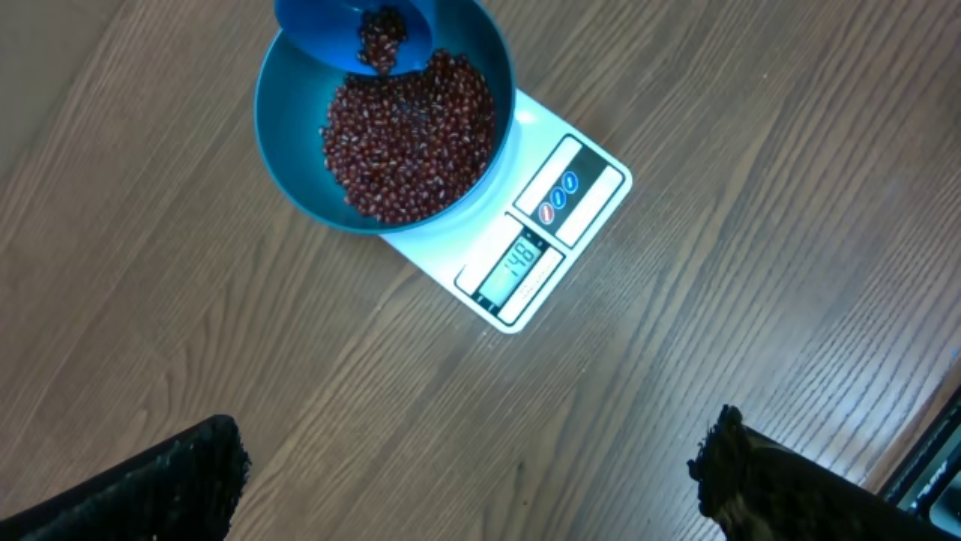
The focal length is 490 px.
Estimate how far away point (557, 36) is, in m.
0.39
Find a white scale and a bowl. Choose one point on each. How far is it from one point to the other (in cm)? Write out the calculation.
White scale: at (499, 250), depth ≈ 36.4 cm
Bowl: at (298, 81), depth ≈ 33.4 cm
Difference in the image plane ≈ 18.0 cm
Depth difference = 36.4 − 33.4 = 3.0 cm
Total distance = √(difference in the image plane² + depth difference²) = √(18.0² + 3.0²) = 18.2 cm
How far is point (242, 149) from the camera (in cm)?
42.2
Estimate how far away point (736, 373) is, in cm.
35.1
